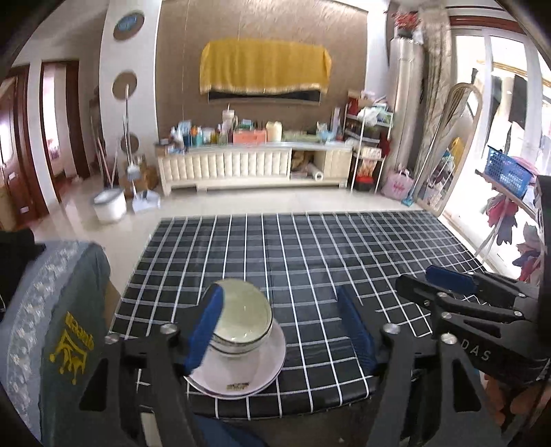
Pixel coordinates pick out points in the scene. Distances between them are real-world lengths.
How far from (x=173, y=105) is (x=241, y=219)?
5.649 feet

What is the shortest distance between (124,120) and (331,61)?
1915 millimetres

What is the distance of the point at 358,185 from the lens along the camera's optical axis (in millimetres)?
1920

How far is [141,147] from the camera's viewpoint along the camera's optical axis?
1.692 meters

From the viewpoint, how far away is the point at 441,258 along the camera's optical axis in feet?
1.801

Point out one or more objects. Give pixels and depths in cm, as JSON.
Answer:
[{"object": "white plate", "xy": [248, 372], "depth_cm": 27.7}, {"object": "bowl", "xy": [240, 325], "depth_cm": 25.6}, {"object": "checked table", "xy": [344, 248], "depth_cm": 57.9}]

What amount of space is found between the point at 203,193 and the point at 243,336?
170.1cm

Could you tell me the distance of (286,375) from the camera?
0.294 meters

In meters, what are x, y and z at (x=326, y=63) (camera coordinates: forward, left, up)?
(1.472, -0.448, 1.566)

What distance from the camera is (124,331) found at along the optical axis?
31.4 centimetres

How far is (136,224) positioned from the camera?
1343 mm

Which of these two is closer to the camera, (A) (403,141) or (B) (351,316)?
(B) (351,316)

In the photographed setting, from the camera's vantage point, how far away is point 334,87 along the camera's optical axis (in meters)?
1.685

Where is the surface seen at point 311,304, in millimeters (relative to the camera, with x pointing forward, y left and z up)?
(424, -69, -155)

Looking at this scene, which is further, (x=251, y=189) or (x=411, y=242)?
(x=251, y=189)

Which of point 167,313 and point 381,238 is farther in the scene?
point 381,238

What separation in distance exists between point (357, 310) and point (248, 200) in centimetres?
164.4

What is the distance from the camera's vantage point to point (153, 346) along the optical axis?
6.6 centimetres
